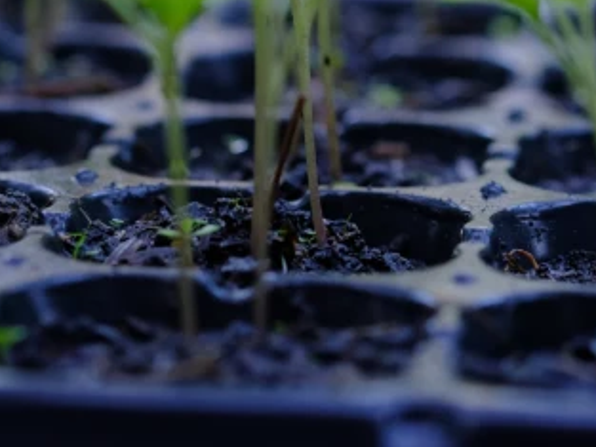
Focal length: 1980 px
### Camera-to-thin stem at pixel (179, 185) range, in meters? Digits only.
0.180

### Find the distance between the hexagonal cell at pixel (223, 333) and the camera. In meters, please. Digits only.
0.188

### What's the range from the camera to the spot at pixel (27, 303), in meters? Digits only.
0.191

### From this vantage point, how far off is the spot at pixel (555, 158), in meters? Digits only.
0.256

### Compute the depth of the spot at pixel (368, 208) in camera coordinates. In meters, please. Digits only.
0.223

